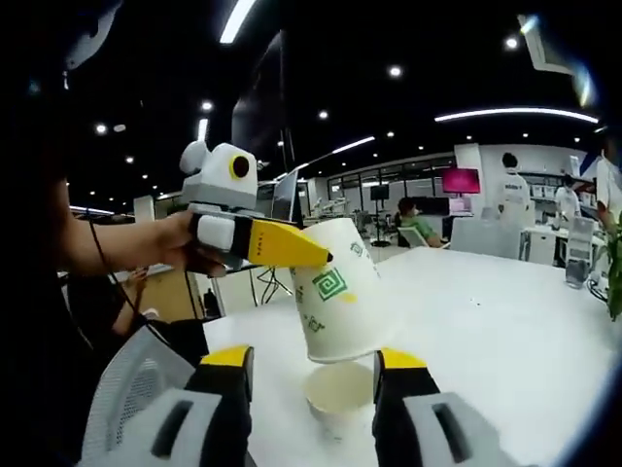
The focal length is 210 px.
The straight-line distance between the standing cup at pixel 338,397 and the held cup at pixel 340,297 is 0.122 m.
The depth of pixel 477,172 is 2.069 m.
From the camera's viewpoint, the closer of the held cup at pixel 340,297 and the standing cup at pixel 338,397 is the held cup.
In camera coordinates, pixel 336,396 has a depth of 0.162 m.
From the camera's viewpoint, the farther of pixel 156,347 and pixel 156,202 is pixel 156,202.
